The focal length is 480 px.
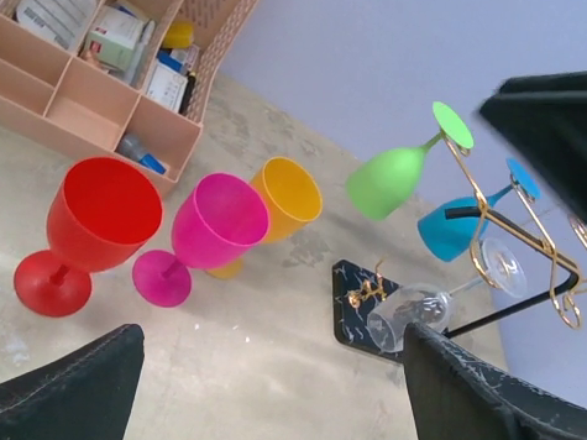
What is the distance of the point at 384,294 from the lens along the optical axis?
794 mm

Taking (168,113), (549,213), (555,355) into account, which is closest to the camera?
(168,113)

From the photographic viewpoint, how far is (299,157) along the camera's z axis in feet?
2.869

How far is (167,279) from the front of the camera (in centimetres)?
57.4

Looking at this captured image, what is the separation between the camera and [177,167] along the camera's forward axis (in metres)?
0.634

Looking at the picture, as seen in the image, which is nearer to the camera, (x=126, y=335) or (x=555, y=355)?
(x=126, y=335)

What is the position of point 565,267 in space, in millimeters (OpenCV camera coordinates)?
(369, 64, 640)

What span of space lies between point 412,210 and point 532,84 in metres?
0.770

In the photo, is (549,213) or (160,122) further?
(549,213)

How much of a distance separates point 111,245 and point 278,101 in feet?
1.975

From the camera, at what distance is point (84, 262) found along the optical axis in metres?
0.392

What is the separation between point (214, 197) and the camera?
1.639 feet

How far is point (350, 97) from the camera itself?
89.5cm

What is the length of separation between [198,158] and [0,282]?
1.070 ft

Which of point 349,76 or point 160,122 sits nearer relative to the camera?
point 160,122

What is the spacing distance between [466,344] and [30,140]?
80.3cm

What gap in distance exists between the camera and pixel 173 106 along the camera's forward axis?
2.214ft

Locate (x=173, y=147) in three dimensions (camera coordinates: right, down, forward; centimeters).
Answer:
(-15.5, -9.3, 63.3)

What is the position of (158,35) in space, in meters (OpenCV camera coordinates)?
(-0.182, -0.249, 0.667)

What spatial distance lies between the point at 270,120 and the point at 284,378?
46.4 cm

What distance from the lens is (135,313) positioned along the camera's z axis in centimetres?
53.2

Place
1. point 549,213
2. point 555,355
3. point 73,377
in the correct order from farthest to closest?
1. point 549,213
2. point 555,355
3. point 73,377

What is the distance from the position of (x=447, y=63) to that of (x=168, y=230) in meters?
0.554
